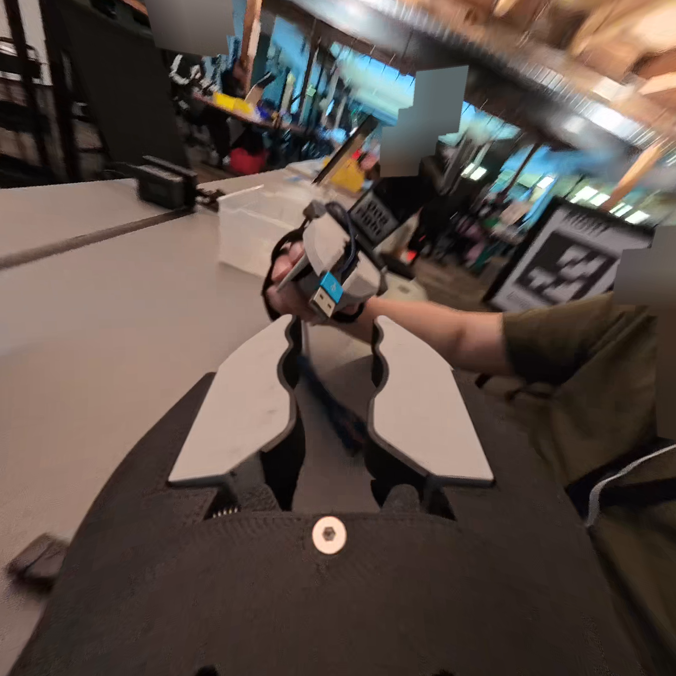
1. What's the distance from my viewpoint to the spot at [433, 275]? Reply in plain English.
Somewhere near 3602 millimeters.
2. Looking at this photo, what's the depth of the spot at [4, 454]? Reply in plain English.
Roughly 185 millimeters from the viewpoint.
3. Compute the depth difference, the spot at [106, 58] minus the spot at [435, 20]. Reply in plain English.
I'd say -3529 millimeters.
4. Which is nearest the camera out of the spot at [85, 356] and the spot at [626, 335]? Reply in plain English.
Pretty sure it's the spot at [85, 356].
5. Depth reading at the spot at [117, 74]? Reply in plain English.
Somewhere near 730 millimeters.
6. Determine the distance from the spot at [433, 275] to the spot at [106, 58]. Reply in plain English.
Just about 3413 millimeters.
